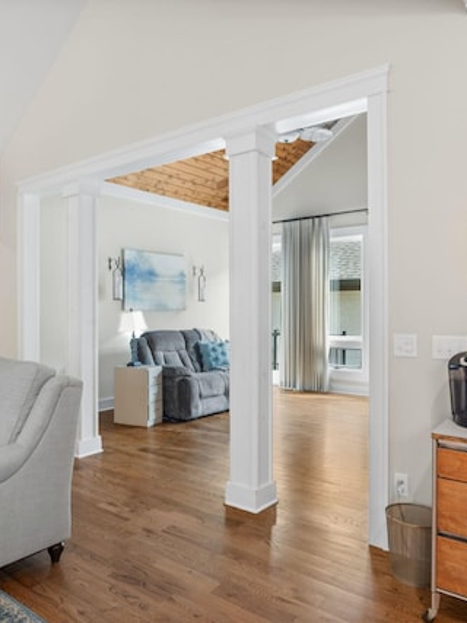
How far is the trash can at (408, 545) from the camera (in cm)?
233.4
